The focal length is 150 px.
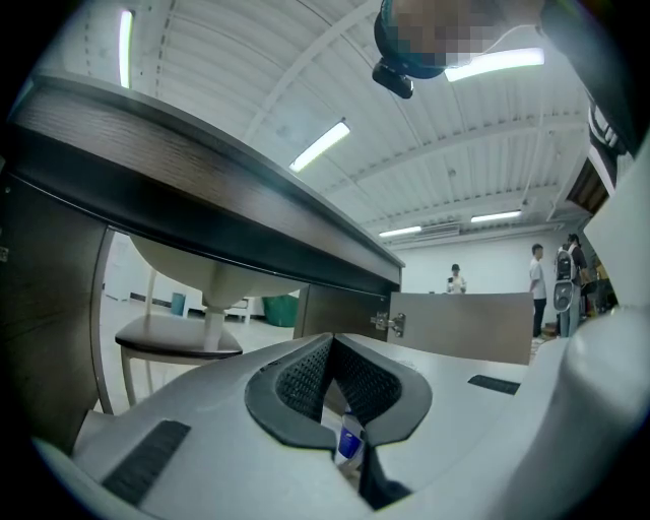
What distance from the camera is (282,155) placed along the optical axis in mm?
2370

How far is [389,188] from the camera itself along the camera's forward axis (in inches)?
111.16

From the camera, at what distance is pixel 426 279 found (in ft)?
12.96

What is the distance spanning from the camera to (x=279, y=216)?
0.15 metres

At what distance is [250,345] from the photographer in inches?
53.47

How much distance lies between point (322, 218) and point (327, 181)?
3.13 meters

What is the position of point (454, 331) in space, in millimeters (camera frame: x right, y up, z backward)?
(282, -163, -267)

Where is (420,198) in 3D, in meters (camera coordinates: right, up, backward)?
(1.989, 1.296, -2.876)

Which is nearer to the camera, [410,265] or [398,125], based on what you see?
[398,125]

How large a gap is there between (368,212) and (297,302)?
2788 mm

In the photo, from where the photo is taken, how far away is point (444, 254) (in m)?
3.73

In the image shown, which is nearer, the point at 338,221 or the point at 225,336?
the point at 338,221

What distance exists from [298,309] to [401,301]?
0.45m

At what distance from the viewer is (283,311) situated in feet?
8.16

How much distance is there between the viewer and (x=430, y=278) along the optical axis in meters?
3.87

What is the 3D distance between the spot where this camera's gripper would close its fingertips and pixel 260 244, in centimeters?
10.9

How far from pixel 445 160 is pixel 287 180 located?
296.6 centimetres

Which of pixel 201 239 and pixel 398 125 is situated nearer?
pixel 201 239

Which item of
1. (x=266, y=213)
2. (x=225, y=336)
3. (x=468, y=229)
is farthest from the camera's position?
(x=468, y=229)

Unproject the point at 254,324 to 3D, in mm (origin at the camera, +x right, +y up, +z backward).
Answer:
(-1167, -1043, -2186)

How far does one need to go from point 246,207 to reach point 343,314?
45.2 cm

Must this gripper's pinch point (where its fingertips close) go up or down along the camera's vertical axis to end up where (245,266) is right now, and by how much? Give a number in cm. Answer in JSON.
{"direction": "up", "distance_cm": 4.6}

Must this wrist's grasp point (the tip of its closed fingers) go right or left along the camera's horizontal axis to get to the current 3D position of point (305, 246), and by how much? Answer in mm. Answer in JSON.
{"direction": "left", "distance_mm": 34}

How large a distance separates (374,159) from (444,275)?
349.0 cm

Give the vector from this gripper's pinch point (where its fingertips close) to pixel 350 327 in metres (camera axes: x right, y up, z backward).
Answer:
(0.064, -0.164, -0.348)

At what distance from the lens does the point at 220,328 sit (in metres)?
0.27

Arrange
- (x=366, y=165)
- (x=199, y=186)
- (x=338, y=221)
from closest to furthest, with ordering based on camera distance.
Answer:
(x=199, y=186), (x=338, y=221), (x=366, y=165)
